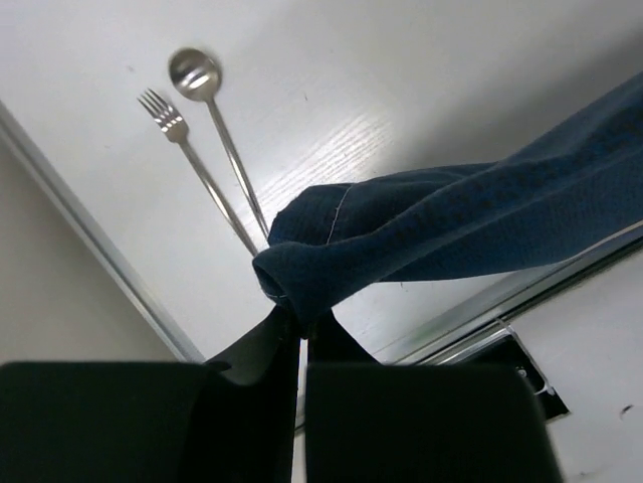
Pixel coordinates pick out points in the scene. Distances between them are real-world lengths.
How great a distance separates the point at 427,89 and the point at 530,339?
0.279 m

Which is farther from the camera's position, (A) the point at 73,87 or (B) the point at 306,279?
(A) the point at 73,87

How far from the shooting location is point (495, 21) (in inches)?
13.89

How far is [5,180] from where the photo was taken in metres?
0.466

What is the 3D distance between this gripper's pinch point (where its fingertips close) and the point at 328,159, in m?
0.280

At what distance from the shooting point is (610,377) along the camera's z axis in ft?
1.350

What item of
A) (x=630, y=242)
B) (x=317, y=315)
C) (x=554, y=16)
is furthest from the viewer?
(x=630, y=242)

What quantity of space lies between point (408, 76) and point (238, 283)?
285 mm

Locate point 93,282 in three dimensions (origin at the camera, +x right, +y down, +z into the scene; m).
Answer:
(-0.283, 0.046, 0.488)

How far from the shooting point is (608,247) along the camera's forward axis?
38.6 cm

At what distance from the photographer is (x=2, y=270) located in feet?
1.346

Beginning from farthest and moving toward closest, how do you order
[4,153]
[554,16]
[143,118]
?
[4,153] → [143,118] → [554,16]

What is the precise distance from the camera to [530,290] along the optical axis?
0.409 m

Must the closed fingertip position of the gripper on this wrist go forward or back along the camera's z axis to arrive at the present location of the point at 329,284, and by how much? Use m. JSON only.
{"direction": "back", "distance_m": 0.021}

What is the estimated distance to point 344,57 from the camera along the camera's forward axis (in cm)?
38.2

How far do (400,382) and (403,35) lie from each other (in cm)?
40.2

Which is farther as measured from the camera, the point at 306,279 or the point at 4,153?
the point at 4,153

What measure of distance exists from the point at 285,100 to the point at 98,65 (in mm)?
210

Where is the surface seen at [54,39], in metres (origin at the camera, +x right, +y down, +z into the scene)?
(-0.288, -0.222, 0.422)

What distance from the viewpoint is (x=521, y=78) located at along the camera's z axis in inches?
14.25

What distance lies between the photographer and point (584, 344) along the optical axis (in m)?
0.408

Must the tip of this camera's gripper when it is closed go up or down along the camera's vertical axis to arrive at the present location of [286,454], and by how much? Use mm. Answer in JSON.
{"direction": "down", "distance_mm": 22}

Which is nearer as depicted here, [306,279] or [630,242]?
[306,279]

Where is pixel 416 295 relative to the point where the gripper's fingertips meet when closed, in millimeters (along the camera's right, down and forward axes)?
(110, 38, 281)

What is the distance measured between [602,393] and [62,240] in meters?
0.647

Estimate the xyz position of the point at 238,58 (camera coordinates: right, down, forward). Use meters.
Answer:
(-0.084, -0.188, 0.397)

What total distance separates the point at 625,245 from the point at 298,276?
398 mm
